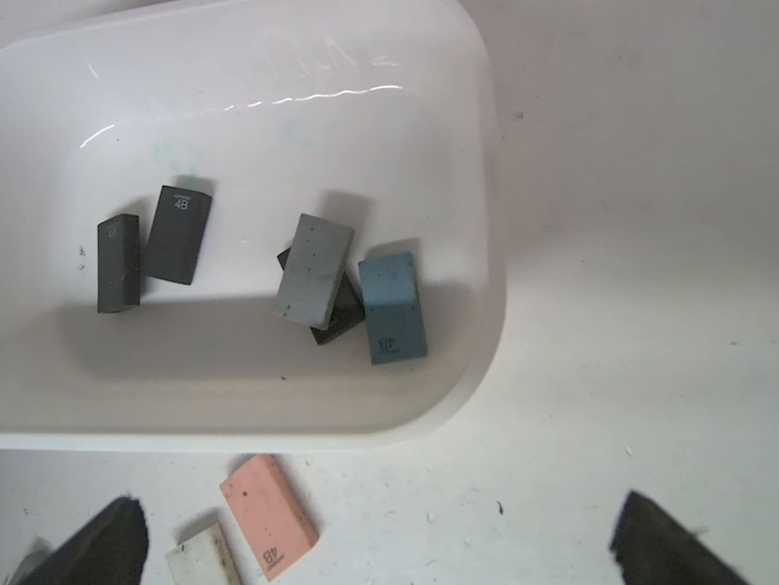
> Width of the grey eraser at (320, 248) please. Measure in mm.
Around 26 mm
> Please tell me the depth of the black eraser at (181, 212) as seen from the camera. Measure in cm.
Around 24.5 cm
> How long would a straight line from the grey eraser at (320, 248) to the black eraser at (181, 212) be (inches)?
Around 3.2 in
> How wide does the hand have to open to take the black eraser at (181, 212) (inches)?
Around 1.1 in
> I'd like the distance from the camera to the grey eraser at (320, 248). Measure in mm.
Around 216 mm
